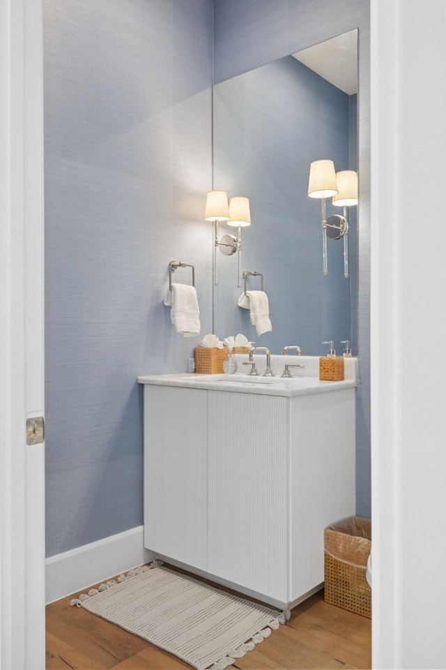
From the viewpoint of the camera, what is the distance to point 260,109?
277cm

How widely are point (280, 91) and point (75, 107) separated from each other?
1.03 meters

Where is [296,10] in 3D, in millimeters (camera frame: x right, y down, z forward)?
(358, -1579, 2613)

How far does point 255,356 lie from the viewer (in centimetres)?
277

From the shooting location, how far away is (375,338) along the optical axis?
628mm

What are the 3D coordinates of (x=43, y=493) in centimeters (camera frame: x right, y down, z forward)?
(-37, 33, 112)

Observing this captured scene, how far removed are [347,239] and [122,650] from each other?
1.86 metres

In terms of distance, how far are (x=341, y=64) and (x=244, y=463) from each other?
71.3 inches

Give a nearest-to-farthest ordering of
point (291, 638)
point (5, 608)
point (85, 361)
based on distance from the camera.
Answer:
point (5, 608) < point (291, 638) < point (85, 361)

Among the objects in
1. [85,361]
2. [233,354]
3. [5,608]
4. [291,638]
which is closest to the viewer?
[5,608]

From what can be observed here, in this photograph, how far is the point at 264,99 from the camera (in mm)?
2748

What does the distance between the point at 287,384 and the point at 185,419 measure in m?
0.47

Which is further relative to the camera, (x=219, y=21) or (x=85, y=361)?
(x=219, y=21)

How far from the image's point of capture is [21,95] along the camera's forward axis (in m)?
1.06

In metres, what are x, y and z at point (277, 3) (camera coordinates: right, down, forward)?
(0.27, -1.66, 2.69)

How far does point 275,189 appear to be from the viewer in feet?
8.87

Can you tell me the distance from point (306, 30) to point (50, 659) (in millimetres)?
2831

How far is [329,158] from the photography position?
2475 millimetres

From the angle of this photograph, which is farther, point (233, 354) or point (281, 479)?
point (233, 354)

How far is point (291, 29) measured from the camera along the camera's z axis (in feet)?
8.64

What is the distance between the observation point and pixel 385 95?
0.61 meters

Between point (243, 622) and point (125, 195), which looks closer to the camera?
point (243, 622)

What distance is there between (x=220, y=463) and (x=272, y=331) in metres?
0.78
